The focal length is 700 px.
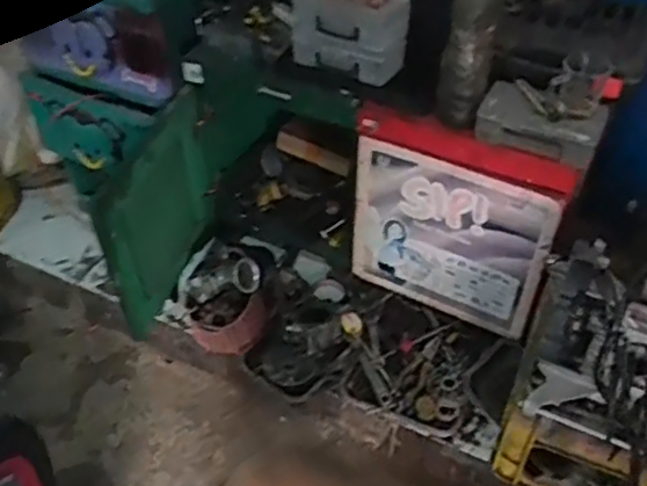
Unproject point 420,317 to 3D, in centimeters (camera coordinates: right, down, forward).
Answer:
(21.5, 16.5, 156.5)

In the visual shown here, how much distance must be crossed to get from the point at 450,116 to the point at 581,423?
0.531m

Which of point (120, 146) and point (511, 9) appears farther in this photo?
point (120, 146)

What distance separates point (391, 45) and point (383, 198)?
11.93 inches

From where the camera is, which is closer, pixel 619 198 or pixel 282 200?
pixel 619 198

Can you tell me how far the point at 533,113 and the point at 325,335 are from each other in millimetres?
634

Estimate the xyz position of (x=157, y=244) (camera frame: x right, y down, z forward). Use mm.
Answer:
(-341, 2, 1433)

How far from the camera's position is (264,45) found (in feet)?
4.327

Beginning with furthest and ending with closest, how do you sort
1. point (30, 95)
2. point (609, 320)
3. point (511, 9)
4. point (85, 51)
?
point (30, 95) > point (85, 51) > point (511, 9) > point (609, 320)

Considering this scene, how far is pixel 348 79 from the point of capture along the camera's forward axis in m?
1.264

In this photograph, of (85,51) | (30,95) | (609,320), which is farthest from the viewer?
(30,95)

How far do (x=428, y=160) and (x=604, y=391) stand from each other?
48.7 cm

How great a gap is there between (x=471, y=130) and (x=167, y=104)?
0.588 metres

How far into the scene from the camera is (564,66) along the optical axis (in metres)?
1.089

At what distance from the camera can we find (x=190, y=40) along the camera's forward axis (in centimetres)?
140.9

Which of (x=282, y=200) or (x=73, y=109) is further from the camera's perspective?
(x=282, y=200)

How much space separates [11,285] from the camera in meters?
1.775

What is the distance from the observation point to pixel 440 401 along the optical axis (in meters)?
1.391

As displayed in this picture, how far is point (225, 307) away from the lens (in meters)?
1.446

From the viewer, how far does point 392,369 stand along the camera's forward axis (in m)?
1.450

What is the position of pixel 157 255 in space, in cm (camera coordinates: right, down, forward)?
(-34.3, 2.6, 144.4)

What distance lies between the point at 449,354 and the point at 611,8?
0.711m

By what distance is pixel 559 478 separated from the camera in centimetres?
133.6
